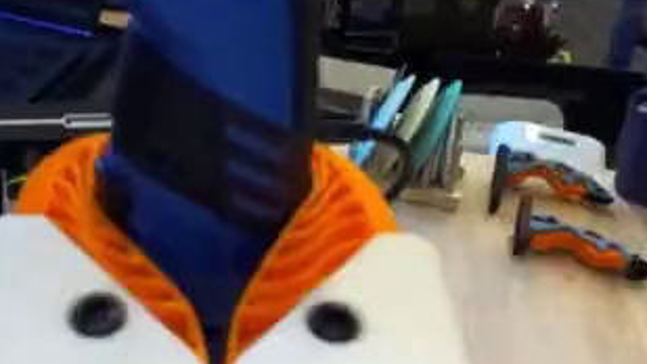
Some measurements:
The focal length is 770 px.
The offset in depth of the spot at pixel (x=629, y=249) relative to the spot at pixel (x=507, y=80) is -141.5 cm.
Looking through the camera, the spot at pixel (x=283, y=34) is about 14.0 cm away.
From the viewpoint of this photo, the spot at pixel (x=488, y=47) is 287.1 cm away.
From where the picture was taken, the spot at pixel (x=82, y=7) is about 100.2 cm away.
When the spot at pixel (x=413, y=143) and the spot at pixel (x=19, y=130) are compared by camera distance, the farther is the spot at pixel (x=413, y=143).
